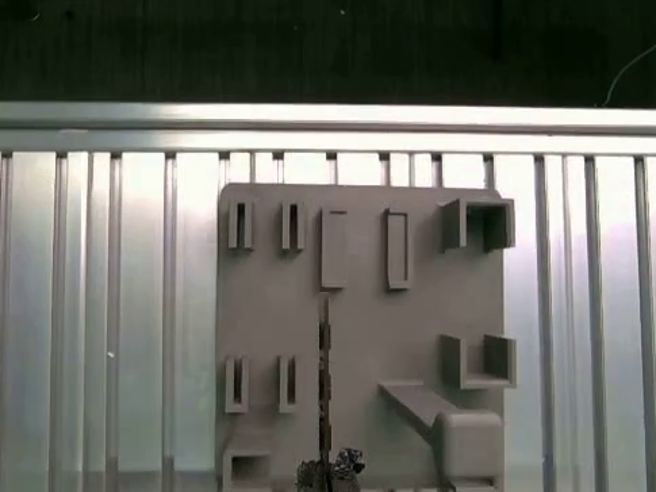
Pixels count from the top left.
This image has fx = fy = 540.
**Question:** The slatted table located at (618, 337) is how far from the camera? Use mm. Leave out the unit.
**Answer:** 411

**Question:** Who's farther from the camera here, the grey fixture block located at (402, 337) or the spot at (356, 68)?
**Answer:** spot at (356, 68)

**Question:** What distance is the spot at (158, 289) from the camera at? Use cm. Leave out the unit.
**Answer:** 37.7

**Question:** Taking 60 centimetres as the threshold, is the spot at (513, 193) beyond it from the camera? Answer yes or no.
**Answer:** no

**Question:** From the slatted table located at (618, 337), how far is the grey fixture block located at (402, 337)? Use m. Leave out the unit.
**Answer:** 0.166

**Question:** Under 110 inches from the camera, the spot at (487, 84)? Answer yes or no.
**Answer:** yes

